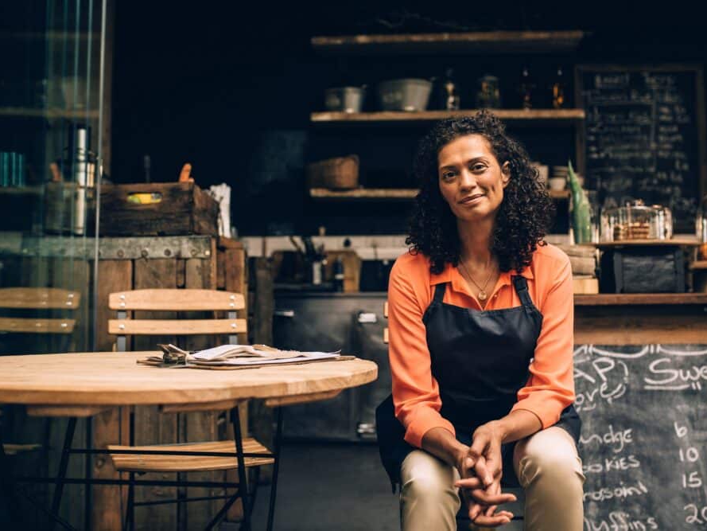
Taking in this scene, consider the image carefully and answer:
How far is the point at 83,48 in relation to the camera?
9.21ft

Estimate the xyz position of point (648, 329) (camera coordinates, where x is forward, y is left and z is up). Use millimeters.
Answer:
(2473, -1057, -228)

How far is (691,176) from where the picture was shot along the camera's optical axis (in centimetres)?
501

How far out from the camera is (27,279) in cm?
229

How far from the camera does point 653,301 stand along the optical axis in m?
2.40

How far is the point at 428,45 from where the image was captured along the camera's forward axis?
16.2 ft

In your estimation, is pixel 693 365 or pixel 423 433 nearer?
pixel 423 433

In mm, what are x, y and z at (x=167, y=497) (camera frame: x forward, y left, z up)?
(2482, 666, -832)

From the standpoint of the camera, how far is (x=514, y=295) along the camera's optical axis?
1.71m

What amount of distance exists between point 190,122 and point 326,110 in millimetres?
1097

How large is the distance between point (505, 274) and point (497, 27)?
391 centimetres

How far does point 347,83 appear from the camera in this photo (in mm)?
5200

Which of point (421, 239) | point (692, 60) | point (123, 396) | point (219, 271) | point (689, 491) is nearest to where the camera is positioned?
point (123, 396)

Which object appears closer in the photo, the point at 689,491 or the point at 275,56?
the point at 689,491

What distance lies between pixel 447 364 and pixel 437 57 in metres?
3.97

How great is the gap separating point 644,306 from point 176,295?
5.40ft

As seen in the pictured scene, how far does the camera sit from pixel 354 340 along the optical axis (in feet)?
14.1

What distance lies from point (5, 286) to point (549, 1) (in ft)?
14.6

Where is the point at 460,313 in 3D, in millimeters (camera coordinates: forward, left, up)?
(1693, -261, -117)

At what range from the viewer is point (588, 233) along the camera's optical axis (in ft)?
9.18

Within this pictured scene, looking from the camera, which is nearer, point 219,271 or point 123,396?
point 123,396

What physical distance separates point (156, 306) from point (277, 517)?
43.0 inches

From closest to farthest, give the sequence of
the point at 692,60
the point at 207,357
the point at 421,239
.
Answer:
1. the point at 207,357
2. the point at 421,239
3. the point at 692,60
